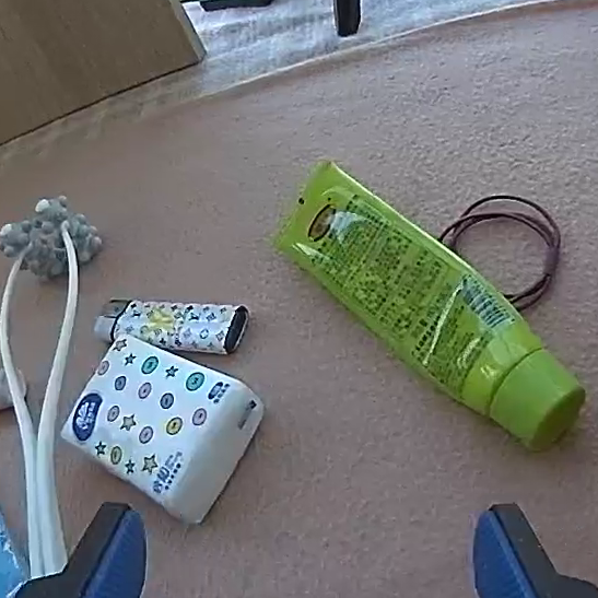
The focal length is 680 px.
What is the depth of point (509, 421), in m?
0.208
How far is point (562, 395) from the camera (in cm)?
19.7
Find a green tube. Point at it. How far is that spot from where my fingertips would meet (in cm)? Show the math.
Where the fingertips would meet: at (312, 528), depth ≈ 12.9 cm
Green tube: at (397, 277), depth ≈ 25.3 cm
Ahead = object depth − fingertip depth = 25.3 − 12.9 = 12.4 cm
Right of the fingertips ≈ 3.3 cm
Down from the fingertips ≈ -6.1 cm
Straight-line distance = √(ahead² + right² + down²) = √(12.4² + 3.3² + (-6.1)²) = 14.2 cm
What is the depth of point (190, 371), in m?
0.257
